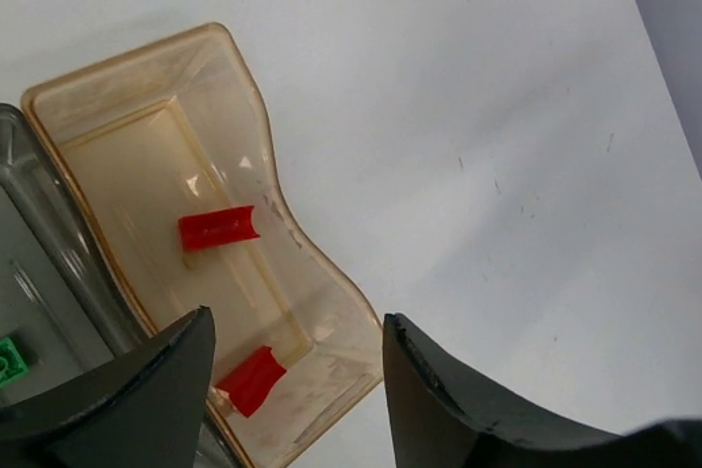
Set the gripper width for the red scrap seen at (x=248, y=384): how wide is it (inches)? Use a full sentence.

Edge to edge, the red scrap seen at (x=248, y=384) spans 0.8 in.

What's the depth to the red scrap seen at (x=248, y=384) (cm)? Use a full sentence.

Seen from the camera, the red scrap seen at (x=248, y=384) lies at a depth of 25.0 cm.

